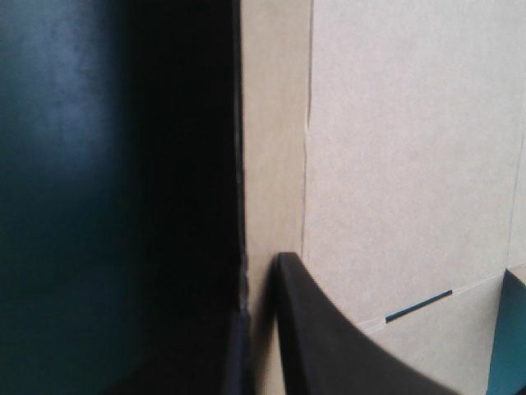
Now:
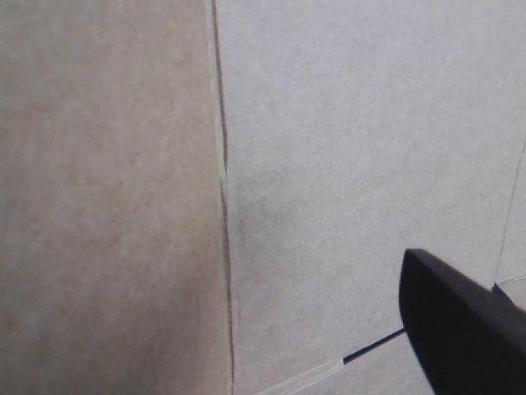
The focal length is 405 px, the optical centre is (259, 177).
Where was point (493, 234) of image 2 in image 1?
[502, 219]
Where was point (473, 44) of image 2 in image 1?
[480, 52]
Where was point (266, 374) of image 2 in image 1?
hidden
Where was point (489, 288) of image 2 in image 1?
[502, 272]
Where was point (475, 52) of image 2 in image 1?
[481, 59]
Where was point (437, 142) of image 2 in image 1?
[456, 129]
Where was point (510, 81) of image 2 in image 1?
[508, 86]
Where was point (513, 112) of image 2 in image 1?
[511, 112]
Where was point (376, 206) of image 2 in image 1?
[412, 176]
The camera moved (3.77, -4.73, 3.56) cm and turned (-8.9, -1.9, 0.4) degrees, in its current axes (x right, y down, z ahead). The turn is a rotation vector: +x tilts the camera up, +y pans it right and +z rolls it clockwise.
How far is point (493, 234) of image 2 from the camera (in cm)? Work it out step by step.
Same point in image 1: (502, 219)
Lens distortion: small
Without the rotation = (502, 219) rotated by (8.9, 1.9, -0.4) degrees = (520, 154)
Disparity in y = 154 - 234 = -80 px
Pixels from centre = 154 - 177 = -23 px
Depth = (focal length * move down - pixels from centre * move ahead) / disparity = (405 * (-4.73) - (-23) * 3.56) / (-80) = (-1915.65 - (-81.88)) / (-80) = -1833.77 / (-80) = 22.9 cm
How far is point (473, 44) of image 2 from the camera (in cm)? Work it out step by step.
Same point in image 1: (480, 52)
Lens distortion: small
Without the rotation = (480, 52) rotated by (8.9, 1.9, -0.4) degrees = (512, -26)
Disparity in y = -26 - 44 = -70 px
Pixels from centre = -26 - 177 = -203 px
Depth = (focal length * move down - pixels from centre * move ahead) / disparity = (405 * (-4.73) - (-203) * 3.56) / (-70) = (-1915.65 - (-722.68)) / (-70) = -1192.97 / (-70) = 17.0 cm
